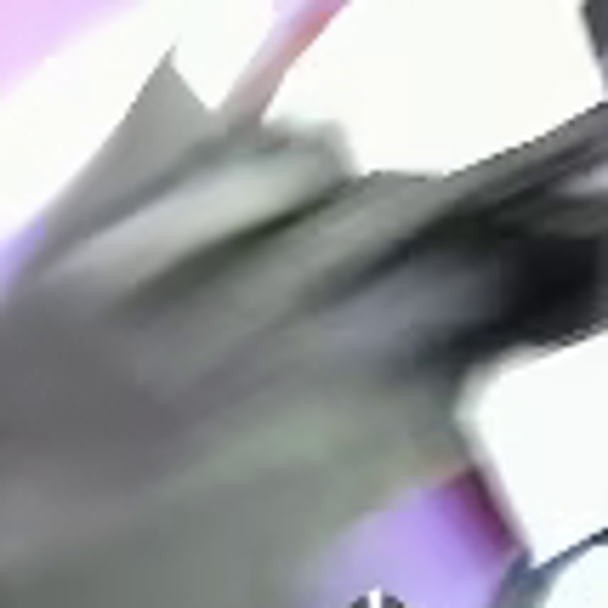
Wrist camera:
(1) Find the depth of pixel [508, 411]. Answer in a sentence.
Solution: The camera is separated from pixel [508, 411] by 82.4 centimeters.
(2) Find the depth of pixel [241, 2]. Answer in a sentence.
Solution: The camera is separated from pixel [241, 2] by 93.2 centimeters.
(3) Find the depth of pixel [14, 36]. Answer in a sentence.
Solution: The camera is separated from pixel [14, 36] by 78.0 centimeters.
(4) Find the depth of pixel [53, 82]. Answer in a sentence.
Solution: The camera is separated from pixel [53, 82] by 79.2 centimeters.
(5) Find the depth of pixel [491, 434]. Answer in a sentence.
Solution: The camera is separated from pixel [491, 434] by 82.2 centimeters.
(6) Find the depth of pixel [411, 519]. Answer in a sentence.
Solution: The camera is separated from pixel [411, 519] by 82.8 centimeters.
